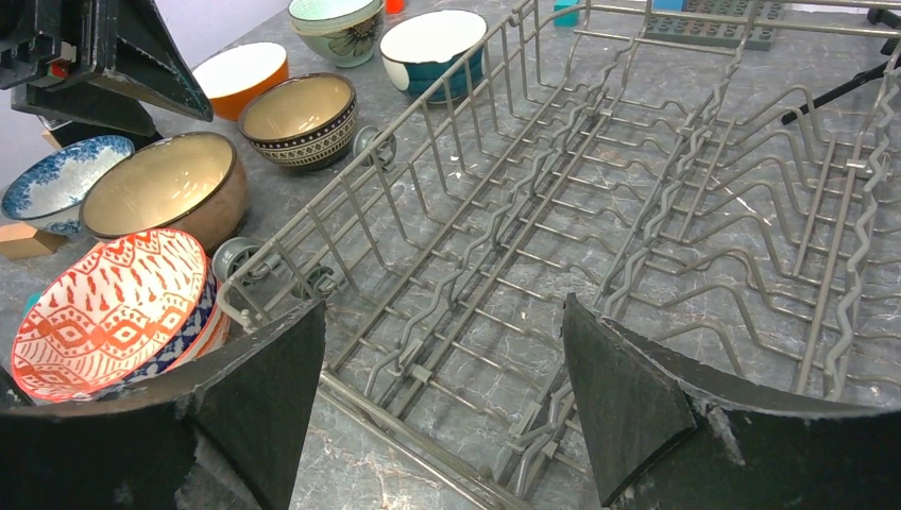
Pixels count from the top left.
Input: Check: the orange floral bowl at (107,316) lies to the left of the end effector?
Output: yes
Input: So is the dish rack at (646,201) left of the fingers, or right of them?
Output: right
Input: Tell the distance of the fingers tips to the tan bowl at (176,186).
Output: 38.1 cm
